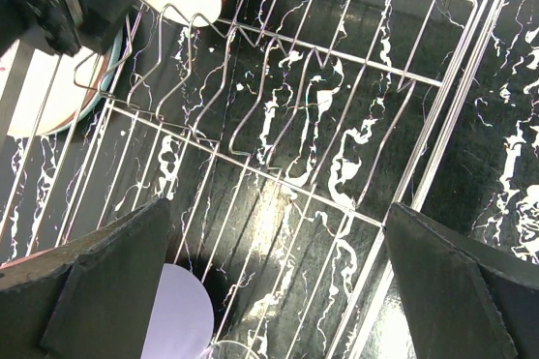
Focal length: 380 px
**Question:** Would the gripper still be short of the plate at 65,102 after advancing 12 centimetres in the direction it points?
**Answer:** Yes.

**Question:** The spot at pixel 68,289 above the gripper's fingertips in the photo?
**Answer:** No.

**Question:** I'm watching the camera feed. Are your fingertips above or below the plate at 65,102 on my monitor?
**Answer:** In the 2D image, the fingertips are below the plate at 65,102.

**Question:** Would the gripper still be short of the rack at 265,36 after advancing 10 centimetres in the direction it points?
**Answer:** Yes.

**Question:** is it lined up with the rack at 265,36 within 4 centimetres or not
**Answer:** No.

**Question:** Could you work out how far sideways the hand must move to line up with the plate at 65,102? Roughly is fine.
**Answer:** Lining my fingers up with the plate at 65,102 takes a sideways move of 22 centimetres to the left.

